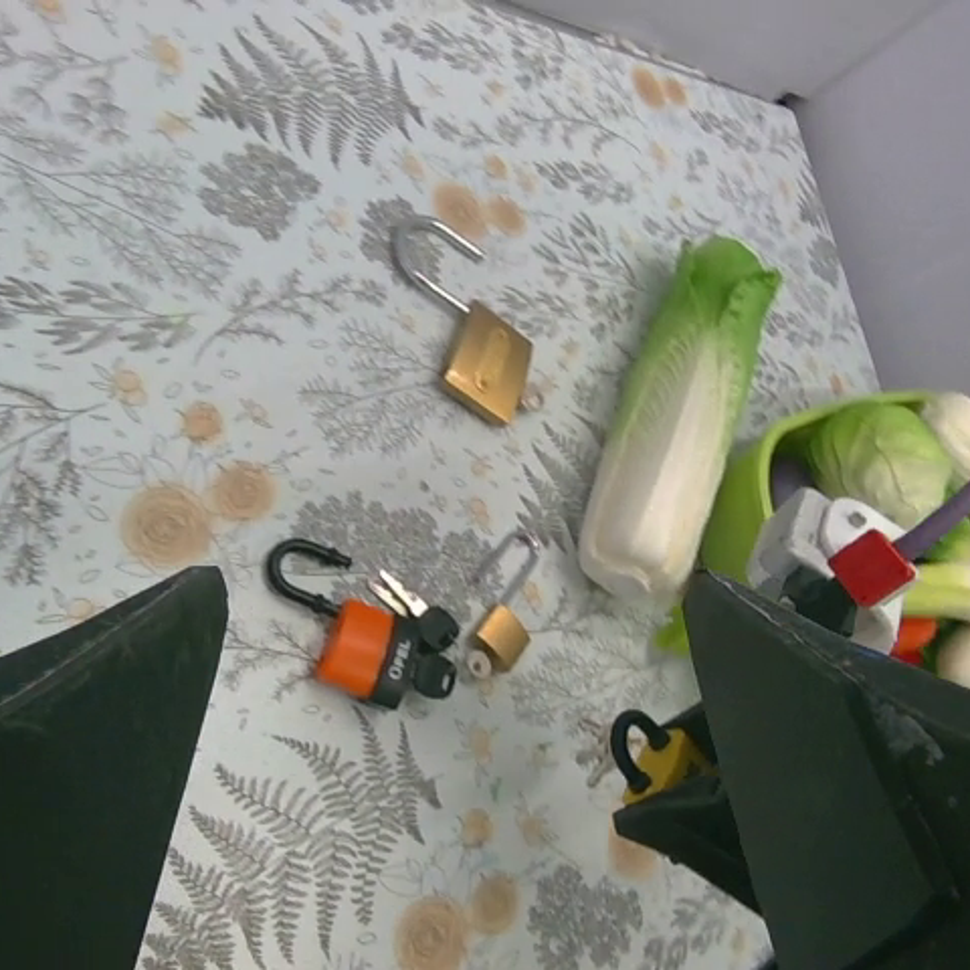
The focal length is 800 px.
**Question:** Question for the scene: gripper goes 27 centimetres ahead in its facing direction — is the small brass padlock at [502, 637] still beyond it? Write 1 for yes and 0 for no.
**Answer:** 0

**Question:** Can you tell how far the orange padlock at [362, 651] is from the camera? (in cm)
**Answer:** About 37.8 centimetres.

**Question:** What's the range from the camera to the napa cabbage? (in cm)
**Answer:** About 48.2 centimetres.

**Question:** Which way, and how far, should the hand shift sideways to be centered on the orange padlock at [362, 651]? (in cm)
**Answer:** For the orange padlock at [362, 651]: 4.7 centimetres to the left.

**Question:** how much to nudge the hand left or right for the napa cabbage
(in cm)
**Answer:** Should be 12.7 centimetres to the right.

**Question:** right shift needed to reach the small brass padlock at [502, 637]? Write 1 for yes and 0 for no.
**Answer:** 1

